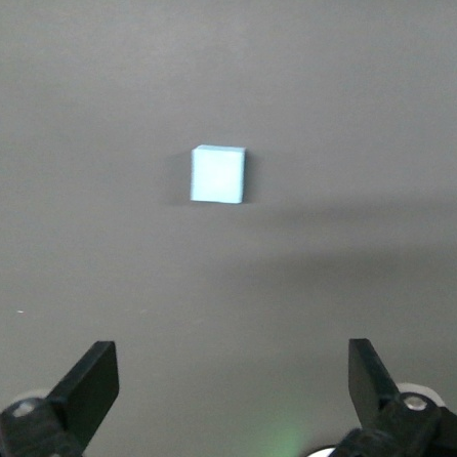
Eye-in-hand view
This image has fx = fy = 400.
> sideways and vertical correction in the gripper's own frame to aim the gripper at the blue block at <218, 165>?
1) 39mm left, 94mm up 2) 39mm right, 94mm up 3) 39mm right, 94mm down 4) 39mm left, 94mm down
1
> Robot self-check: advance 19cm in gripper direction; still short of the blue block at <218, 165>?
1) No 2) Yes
2
